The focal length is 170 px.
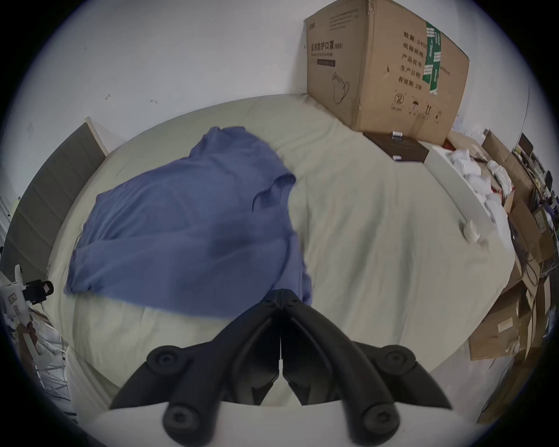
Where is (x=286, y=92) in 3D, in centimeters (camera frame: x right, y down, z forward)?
(4.5, -77.4, 77.2)

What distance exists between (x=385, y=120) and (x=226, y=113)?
0.623m

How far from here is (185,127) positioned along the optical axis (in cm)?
56.2

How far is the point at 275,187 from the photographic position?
27.7 centimetres

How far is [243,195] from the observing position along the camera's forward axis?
27.1 centimetres

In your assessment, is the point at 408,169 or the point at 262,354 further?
the point at 408,169

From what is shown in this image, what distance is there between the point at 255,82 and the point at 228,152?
28.50 inches

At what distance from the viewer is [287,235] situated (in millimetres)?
223

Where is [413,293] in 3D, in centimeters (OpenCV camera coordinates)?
(18.7, 9.7, 16.5)

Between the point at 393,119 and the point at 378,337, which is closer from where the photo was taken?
the point at 378,337

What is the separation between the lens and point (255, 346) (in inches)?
2.33

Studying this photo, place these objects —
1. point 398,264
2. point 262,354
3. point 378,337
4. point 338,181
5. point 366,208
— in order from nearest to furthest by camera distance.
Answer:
point 262,354, point 378,337, point 398,264, point 366,208, point 338,181

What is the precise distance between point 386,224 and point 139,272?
413mm

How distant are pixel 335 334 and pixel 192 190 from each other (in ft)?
1.075

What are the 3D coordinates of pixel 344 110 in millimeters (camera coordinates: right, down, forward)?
(226, -395, 458)

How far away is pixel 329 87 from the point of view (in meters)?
0.506

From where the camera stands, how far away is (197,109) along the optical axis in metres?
0.756

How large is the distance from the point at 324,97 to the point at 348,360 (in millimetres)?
833

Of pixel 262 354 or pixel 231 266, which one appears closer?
pixel 262 354

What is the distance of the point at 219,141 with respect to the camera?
37.7cm

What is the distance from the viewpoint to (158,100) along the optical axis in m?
0.632

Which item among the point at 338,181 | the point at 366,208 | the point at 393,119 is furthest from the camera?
the point at 393,119

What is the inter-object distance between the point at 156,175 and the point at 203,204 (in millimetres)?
232
